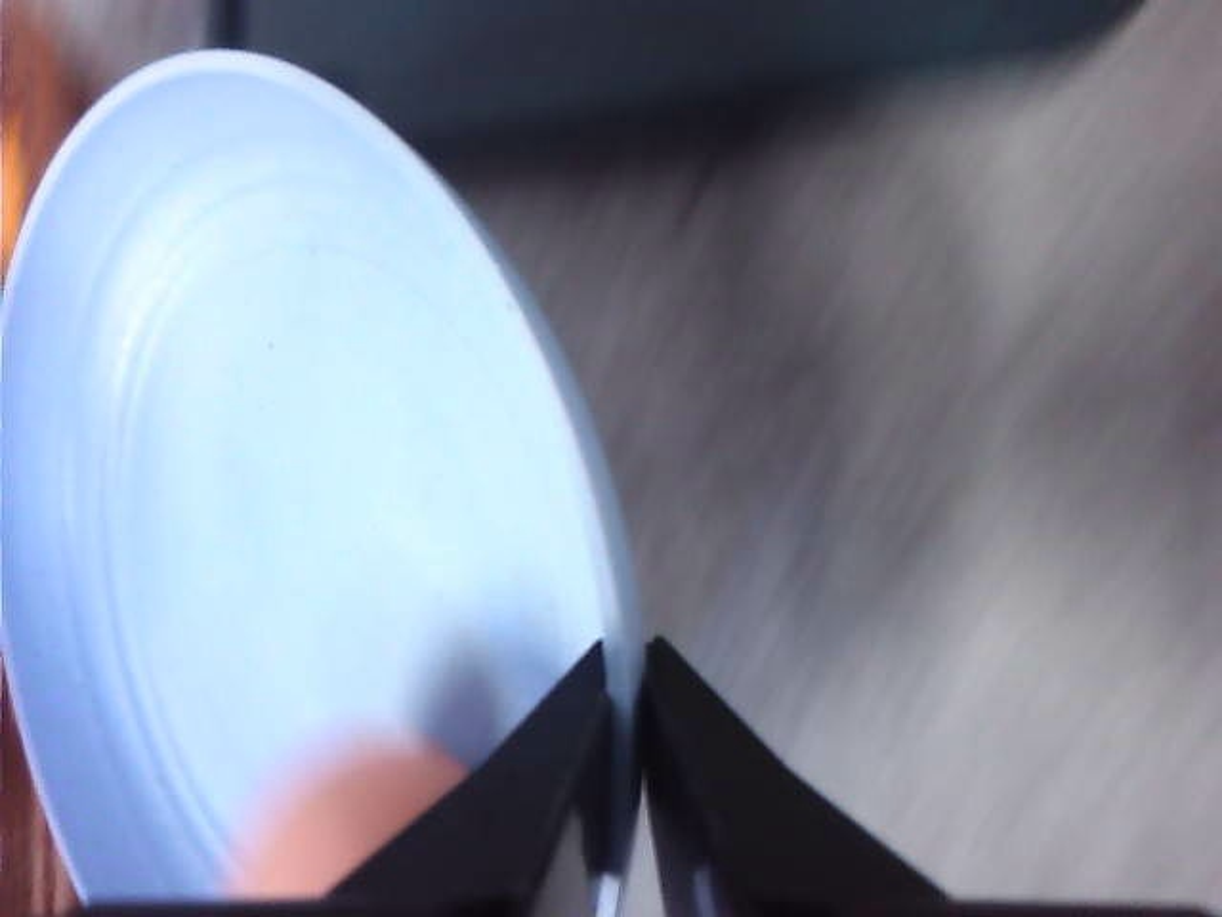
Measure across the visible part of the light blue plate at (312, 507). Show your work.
Actual size ≈ 12.6 cm
Edge pixels: (109, 95), (364, 732)
Size in the image = sqrt((364 - 109)^2 + (732 - 95)^2) = 686 px
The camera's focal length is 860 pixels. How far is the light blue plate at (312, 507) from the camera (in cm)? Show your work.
Depth = focal length * actual size / size in the image = 860 * 12.6 / 686 = 15.8 cm
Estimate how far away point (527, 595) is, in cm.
13.6
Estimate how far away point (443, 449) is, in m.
0.14
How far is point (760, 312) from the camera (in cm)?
17.7
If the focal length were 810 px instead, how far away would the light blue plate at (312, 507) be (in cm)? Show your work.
Depth = focal length * actual size / size in the image = 810 * 12.6 / 686 = 14.9 cm
